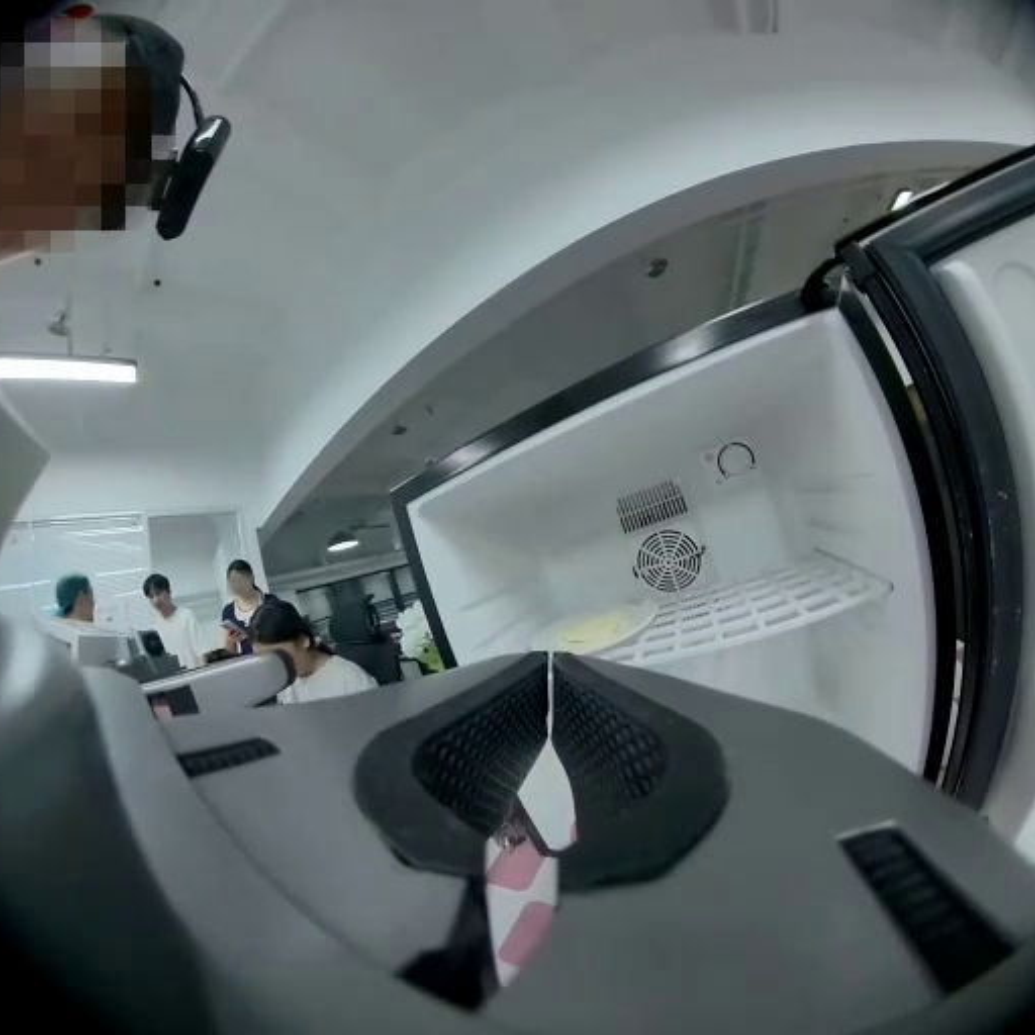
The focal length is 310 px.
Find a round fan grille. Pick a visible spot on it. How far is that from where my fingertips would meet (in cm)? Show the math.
Where the fingertips would meet: at (532, 654), depth ≈ 10.7 cm
Round fan grille: at (670, 558), depth ≈ 36.9 cm
Forward = object depth − fingertip depth = 36.9 − 10.7 = 26.2 cm
Right of the fingertips ≈ 15.6 cm
Down from the fingertips ≈ 0.8 cm
Straight-line distance = √(forward² + right² + down²) = √(26.2² + 15.6² + 0.8²) = 30.5 cm
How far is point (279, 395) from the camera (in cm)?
192.7
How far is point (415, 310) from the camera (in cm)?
128.7
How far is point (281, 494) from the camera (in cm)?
202.1
